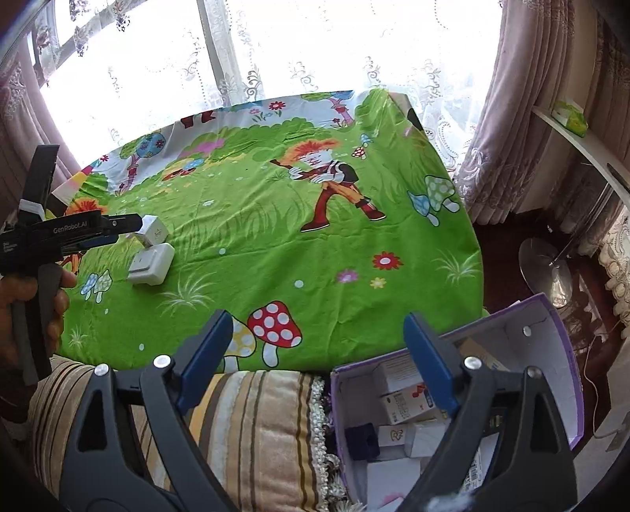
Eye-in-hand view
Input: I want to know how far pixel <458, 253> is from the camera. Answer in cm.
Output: 27.2 centimeters
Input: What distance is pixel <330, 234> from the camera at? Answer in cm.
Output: 31.5 centimeters
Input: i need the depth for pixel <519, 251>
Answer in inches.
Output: 35.8 inches
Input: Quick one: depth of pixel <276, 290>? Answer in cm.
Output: 27.2 centimeters
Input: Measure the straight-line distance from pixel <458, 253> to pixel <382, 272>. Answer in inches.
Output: 4.2 inches
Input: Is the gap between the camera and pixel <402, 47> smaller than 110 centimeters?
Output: Yes
